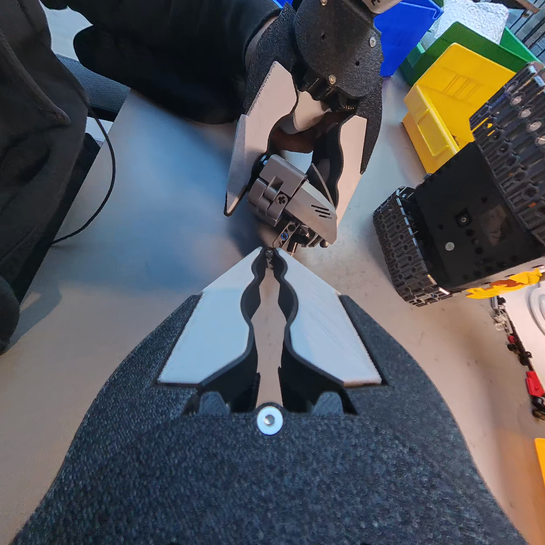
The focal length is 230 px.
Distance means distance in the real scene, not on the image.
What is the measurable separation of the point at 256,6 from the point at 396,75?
0.437 meters

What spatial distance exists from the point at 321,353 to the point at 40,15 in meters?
0.261

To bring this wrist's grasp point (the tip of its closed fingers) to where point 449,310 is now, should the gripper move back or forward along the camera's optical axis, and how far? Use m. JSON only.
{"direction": "forward", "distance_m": 0.093}

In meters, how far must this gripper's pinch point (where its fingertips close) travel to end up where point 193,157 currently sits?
0.146

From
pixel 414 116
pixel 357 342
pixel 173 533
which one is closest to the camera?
pixel 173 533

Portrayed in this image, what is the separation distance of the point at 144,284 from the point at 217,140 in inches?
6.89

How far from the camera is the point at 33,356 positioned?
0.426ft

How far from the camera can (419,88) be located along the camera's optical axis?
35.2cm

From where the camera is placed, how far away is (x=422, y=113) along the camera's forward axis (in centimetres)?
34.5

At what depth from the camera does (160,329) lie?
79 millimetres

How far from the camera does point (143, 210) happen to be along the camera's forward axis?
0.615 feet

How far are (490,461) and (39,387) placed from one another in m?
0.326

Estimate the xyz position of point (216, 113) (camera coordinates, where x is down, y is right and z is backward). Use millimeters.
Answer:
(-171, -60, -247)

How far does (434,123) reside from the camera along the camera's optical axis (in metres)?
0.324

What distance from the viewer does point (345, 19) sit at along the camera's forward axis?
0.506 feet

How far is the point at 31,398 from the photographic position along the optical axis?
0.123 metres

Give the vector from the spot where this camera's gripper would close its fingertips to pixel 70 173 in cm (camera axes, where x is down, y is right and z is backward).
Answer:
(-5.9, -15.0, -1.7)

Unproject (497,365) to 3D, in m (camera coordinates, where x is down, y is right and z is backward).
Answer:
(0.094, 0.229, -0.233)

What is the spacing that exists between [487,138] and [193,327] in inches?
8.82

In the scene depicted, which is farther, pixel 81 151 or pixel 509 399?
pixel 509 399

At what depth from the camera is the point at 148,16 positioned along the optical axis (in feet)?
0.717

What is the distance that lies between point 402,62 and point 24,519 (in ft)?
2.549

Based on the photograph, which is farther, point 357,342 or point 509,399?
point 509,399

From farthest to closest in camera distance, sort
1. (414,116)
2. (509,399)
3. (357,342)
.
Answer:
(414,116)
(509,399)
(357,342)

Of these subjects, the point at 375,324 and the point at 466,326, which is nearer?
the point at 375,324

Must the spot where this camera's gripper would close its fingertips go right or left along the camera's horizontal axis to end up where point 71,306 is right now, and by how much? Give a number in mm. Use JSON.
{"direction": "left", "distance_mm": 128}

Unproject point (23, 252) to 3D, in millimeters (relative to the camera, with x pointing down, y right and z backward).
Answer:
(-12, -151, -139)
